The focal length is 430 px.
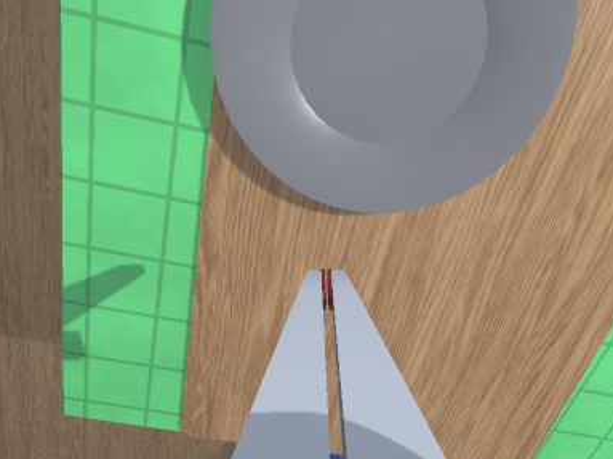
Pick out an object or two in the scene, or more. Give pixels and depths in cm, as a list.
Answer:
- plate [391, 40]: 21.0 cm

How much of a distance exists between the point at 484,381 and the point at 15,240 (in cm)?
139.5

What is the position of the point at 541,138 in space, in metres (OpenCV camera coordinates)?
(0.133, -0.052, 0.237)

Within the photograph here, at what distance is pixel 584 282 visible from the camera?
0.926 feet

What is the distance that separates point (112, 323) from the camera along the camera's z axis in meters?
0.303

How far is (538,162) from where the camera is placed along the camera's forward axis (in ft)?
0.799

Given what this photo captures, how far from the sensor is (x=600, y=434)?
35.5 centimetres

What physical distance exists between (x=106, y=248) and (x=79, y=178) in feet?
0.158

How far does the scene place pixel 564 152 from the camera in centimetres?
24.1

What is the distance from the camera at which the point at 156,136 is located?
241mm

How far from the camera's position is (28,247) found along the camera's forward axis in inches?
51.37

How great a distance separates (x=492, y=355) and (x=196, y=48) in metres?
0.282

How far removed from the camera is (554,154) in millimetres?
241

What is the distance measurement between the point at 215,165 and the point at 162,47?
0.068 m

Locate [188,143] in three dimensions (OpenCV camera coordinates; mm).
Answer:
(-67, -50, 242)
